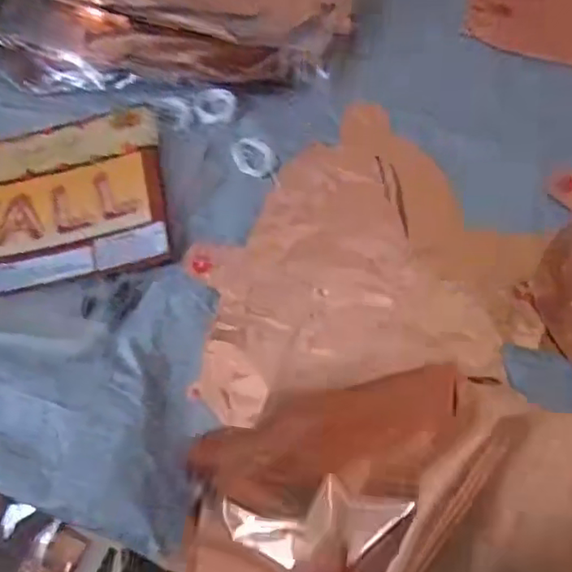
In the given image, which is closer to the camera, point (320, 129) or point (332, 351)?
point (332, 351)

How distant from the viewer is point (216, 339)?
448mm

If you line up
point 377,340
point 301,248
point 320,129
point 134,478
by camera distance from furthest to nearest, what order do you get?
1. point 320,129
2. point 301,248
3. point 377,340
4. point 134,478

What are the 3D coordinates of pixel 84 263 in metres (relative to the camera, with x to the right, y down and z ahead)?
(-0.159, -0.018, 0.481)

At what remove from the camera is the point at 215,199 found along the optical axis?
500 millimetres

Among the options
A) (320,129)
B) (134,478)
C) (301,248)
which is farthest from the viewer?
(320,129)

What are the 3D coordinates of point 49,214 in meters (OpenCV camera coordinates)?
(-0.195, -0.059, 0.503)

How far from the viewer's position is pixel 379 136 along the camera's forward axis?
1.683 feet

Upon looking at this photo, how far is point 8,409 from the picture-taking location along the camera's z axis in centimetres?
42.0

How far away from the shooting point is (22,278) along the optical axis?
474 mm

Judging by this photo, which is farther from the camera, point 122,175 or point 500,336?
point 122,175

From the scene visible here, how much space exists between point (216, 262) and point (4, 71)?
310mm

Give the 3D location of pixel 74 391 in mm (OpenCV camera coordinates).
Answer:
(-149, 74, 428)

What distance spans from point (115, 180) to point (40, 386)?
0.18 meters

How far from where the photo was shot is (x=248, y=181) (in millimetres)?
507

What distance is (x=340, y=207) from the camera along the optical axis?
48.8 cm

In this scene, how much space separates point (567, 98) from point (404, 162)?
0.588 ft

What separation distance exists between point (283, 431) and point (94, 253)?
220 mm

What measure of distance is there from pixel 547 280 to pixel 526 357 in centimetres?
6.4

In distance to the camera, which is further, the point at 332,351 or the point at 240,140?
the point at 240,140

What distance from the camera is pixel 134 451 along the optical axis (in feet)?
1.32

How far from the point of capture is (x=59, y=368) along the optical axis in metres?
0.44

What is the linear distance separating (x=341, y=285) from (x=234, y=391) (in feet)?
0.37
